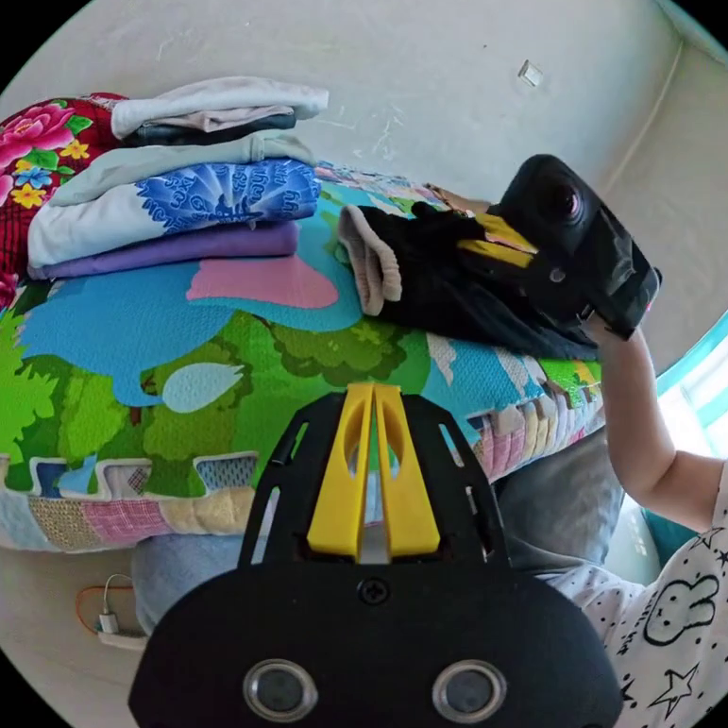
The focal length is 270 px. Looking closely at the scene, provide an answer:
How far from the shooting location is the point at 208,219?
27.9 centimetres

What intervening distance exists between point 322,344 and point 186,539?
273mm

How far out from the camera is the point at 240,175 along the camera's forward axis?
267 mm

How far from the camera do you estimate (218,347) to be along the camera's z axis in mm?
257

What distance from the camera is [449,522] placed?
0.06m

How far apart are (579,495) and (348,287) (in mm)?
665

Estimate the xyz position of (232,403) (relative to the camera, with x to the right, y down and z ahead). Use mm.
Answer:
(-122, 35, 227)

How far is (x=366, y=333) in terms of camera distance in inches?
13.03

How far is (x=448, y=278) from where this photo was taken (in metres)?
0.33

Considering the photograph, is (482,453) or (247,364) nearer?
(247,364)

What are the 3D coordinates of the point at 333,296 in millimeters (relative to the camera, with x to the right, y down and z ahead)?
(-42, -93, 361)

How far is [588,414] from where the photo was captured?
418 mm

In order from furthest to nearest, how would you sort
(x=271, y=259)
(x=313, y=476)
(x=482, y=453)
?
(x=271, y=259) > (x=482, y=453) > (x=313, y=476)

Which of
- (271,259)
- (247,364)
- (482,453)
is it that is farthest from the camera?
(271,259)

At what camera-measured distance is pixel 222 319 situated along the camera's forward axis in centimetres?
28.3

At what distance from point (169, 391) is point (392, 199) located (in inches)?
34.06

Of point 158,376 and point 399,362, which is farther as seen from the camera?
point 399,362

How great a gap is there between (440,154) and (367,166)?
1.231 ft

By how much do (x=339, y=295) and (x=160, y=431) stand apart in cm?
27.7

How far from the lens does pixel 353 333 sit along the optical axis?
0.33 m

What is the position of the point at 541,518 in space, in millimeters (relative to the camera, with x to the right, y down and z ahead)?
(414, 359, 466)

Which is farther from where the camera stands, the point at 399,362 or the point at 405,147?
the point at 405,147

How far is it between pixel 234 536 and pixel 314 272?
36.8 cm
